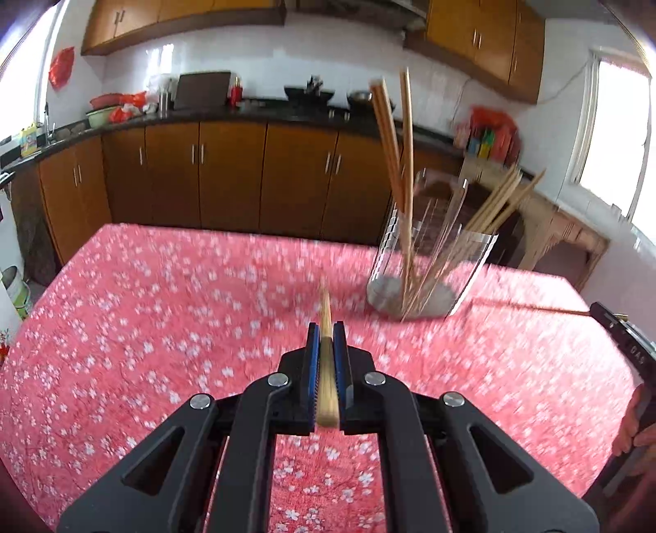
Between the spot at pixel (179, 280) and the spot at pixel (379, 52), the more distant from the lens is the spot at pixel (379, 52).
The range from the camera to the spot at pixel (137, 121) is 97 cm.
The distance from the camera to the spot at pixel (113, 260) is 28 cm.
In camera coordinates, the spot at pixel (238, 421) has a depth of 6 cm.
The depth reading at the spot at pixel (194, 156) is 116 cm.
